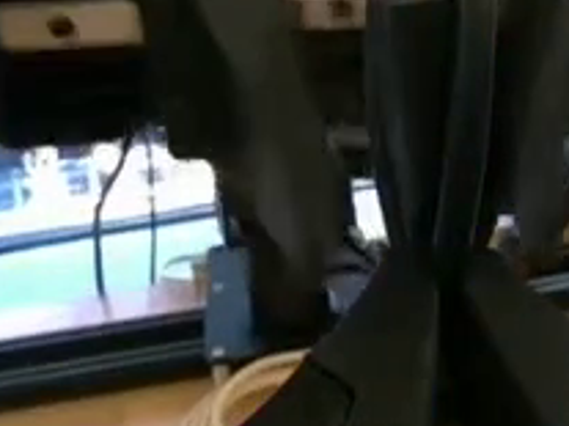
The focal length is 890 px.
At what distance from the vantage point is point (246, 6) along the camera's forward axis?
167 mm

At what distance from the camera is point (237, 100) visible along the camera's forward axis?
160 mm

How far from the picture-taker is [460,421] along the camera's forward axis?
0.092 metres

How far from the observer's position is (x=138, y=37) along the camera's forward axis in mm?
199

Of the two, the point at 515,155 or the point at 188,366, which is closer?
the point at 515,155

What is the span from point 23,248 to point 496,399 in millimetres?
3276

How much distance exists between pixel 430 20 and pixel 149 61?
98 mm

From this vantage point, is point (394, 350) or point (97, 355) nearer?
point (394, 350)

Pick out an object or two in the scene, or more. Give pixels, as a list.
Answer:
- black USB cable (413,45)

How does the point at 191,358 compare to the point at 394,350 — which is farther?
the point at 191,358

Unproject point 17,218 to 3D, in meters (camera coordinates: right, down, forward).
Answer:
(-0.945, 0.013, 3.271)

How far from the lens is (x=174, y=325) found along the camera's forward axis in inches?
26.25

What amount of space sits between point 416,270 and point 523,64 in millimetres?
30

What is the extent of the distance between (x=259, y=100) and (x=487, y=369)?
0.085 meters

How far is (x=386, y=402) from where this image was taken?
0.226 ft

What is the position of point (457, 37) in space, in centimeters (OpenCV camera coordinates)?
(2.0, -2.1, 10.2)

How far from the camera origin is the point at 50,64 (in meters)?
0.203

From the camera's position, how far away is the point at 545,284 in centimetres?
64.6
